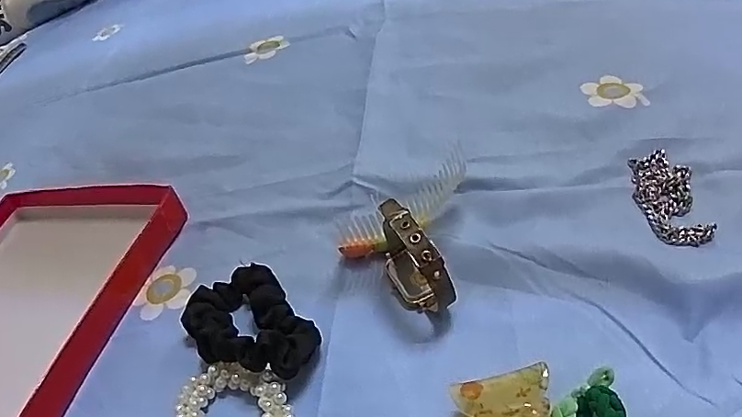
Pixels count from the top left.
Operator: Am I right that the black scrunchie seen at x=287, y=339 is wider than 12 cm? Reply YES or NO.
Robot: NO
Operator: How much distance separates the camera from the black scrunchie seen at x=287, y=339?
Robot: 27 cm
